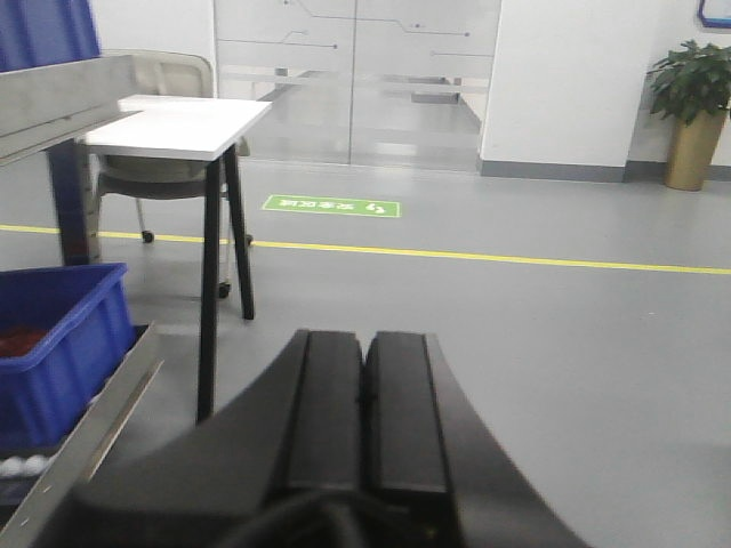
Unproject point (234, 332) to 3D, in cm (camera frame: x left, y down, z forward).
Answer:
(39.5, 28.4, 192.3)

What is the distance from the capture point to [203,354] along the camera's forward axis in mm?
1400

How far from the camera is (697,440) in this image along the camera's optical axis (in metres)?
1.516

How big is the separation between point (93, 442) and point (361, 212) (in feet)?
7.676

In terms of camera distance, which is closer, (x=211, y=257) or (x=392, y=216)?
(x=211, y=257)

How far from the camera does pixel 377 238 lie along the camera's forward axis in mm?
2890

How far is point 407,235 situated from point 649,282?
1.135 m

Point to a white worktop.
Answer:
[184, 127]

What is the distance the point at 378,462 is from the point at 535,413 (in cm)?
165.7

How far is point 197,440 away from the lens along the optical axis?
0.078 m

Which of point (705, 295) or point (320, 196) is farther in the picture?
point (320, 196)

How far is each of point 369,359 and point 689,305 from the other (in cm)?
260.3

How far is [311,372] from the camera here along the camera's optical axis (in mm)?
102

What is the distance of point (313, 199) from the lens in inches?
137.63

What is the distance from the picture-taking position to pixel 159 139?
48.20 inches

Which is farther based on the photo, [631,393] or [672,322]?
[672,322]

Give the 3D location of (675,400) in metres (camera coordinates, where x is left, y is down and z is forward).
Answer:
(-0.965, 0.448, 1.684)

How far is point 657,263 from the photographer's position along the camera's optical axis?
2.738 metres
